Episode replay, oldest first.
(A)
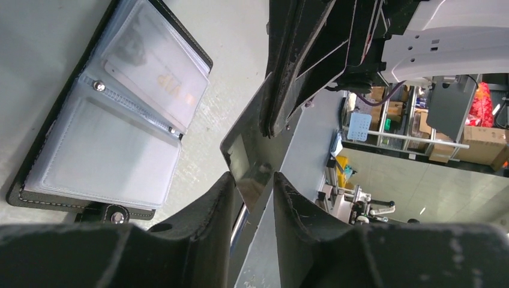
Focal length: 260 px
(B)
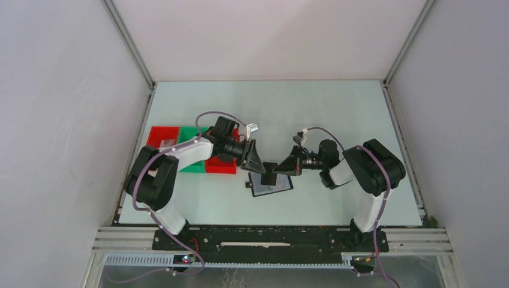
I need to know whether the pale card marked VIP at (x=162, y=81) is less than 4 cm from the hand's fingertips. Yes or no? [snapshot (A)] no
